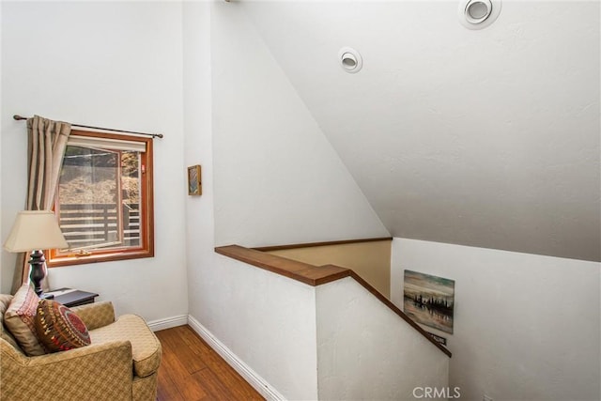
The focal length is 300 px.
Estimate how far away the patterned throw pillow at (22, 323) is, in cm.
148.6
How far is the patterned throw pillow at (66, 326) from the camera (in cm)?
152.6
